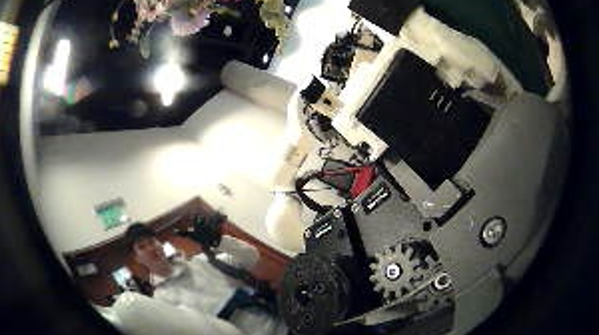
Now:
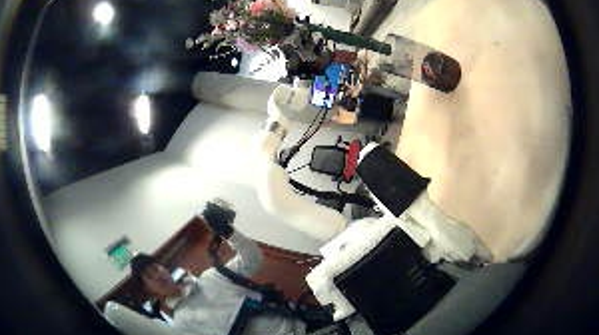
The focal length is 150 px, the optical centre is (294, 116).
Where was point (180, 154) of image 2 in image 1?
[196, 133]
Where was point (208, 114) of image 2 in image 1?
[231, 102]
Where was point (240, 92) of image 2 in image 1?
[267, 89]
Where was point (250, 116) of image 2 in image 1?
[272, 114]
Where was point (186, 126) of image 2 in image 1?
[207, 109]
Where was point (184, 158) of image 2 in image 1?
[199, 138]
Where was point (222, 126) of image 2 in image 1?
[243, 116]
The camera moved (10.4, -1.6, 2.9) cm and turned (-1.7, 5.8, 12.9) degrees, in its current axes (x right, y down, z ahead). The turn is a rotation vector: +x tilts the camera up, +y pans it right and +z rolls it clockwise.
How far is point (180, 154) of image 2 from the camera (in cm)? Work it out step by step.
Match in image 1: (196, 133)
Lens distortion: too large to triangulate
Depth ≈ 204.7 cm
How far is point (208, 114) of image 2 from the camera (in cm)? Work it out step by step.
Match in image 1: (231, 102)
Lens distortion: too large to triangulate
Depth ≈ 277.8 cm
